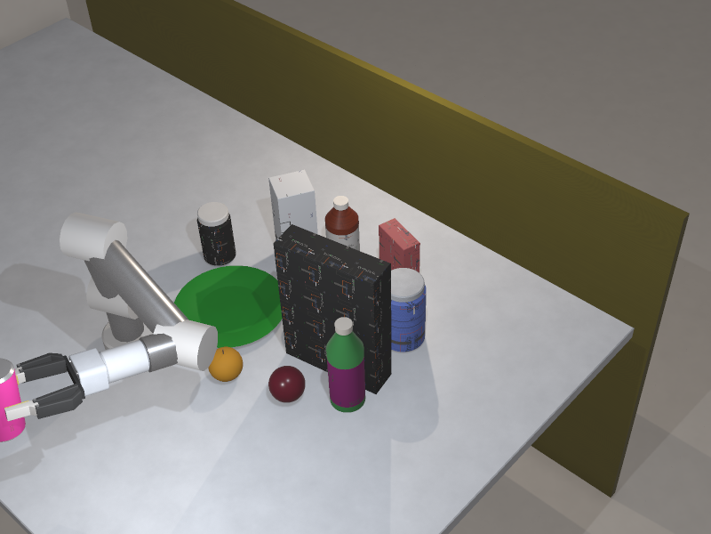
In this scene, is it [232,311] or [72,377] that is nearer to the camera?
[72,377]

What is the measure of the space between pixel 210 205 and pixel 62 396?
1.960 feet

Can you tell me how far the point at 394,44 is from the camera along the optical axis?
12.898 ft

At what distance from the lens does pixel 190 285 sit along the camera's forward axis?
2.018 meters

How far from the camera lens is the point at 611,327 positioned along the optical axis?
6.302 ft

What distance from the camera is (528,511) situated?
2.399m

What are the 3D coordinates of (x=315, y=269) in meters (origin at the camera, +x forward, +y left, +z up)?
(1.680, 0.067, -0.004)

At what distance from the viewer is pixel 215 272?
2042mm

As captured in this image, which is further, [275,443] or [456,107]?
[456,107]

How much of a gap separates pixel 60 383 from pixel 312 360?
471mm

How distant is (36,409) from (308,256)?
494 millimetres

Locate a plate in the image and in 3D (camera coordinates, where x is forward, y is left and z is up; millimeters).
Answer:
(233, 303), at (1990, 244, -74)

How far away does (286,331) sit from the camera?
1848mm

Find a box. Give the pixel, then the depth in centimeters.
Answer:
(331, 295), 170.1 centimeters

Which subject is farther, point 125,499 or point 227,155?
point 227,155

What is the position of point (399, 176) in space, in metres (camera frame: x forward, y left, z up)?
(2.308, -0.102, 0.209)

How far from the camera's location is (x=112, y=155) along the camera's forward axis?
236.1 centimetres

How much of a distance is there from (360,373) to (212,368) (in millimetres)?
281

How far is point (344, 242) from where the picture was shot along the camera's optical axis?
200.9 centimetres
